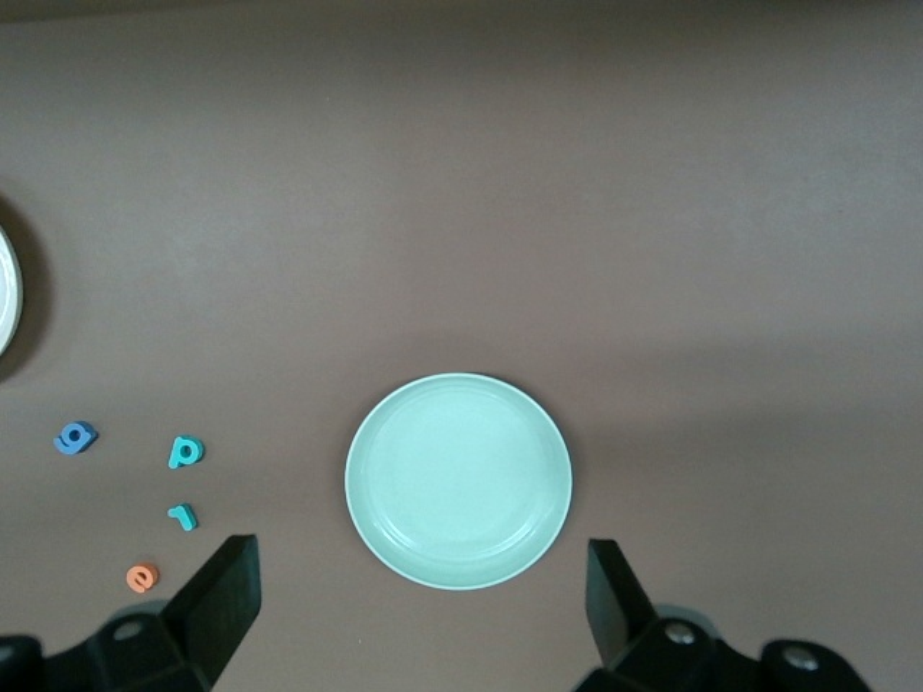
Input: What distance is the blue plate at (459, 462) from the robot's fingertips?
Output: Around 0.346 m to the blue plate at (459, 462).
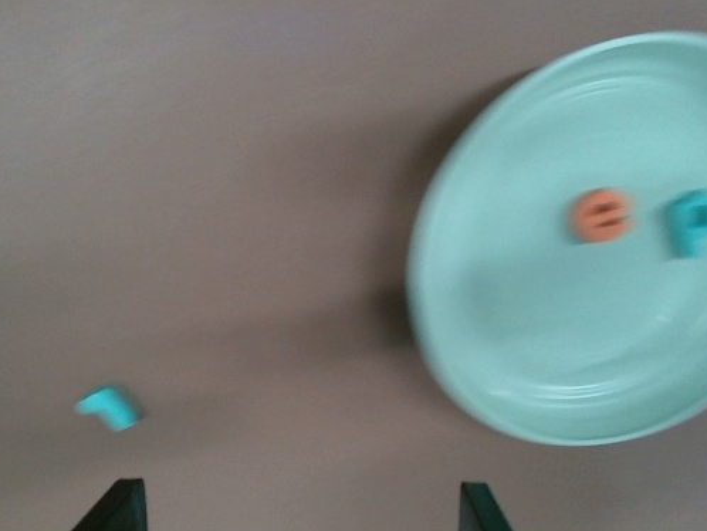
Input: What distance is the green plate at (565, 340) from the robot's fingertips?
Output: Around 0.185 m to the green plate at (565, 340).
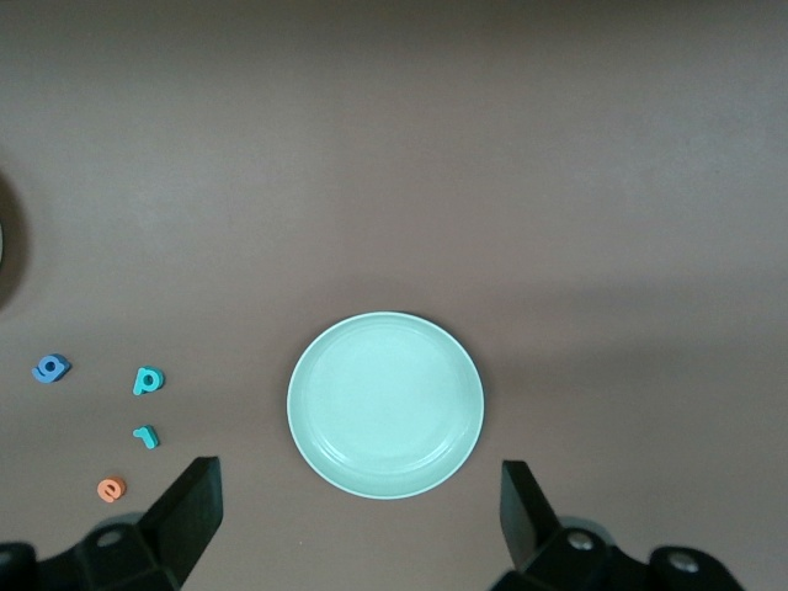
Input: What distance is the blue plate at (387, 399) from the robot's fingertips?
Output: Around 0.341 m to the blue plate at (387, 399).
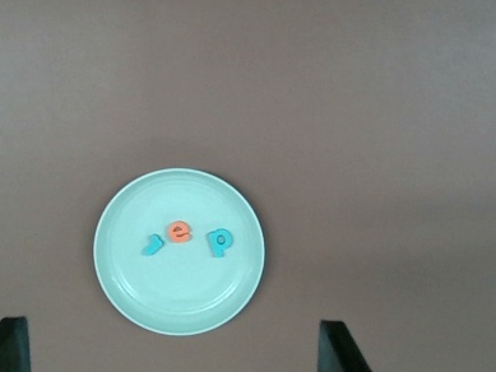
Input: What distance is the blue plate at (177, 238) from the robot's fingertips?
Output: Around 0.430 m to the blue plate at (177, 238).
